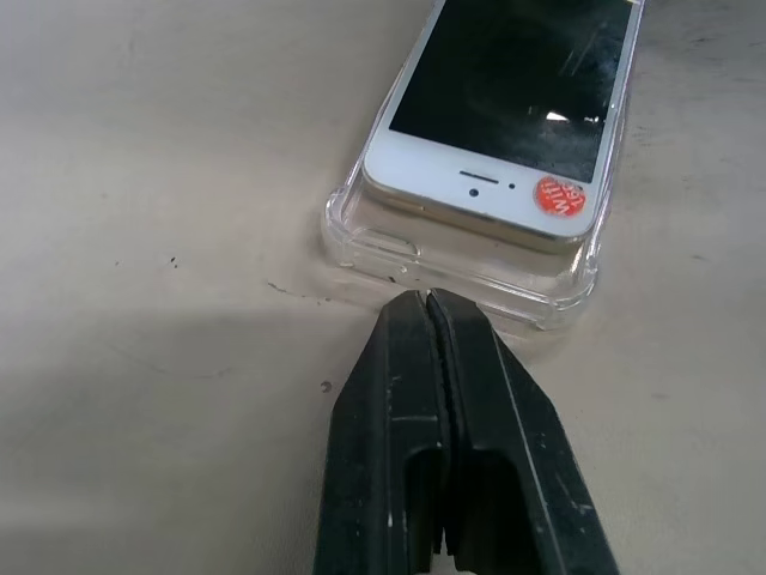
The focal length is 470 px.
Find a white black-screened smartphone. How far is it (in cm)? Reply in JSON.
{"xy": [510, 101], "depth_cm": 11.6}
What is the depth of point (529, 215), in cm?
10.2
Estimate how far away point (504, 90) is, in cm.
11.8
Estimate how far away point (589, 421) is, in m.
0.095
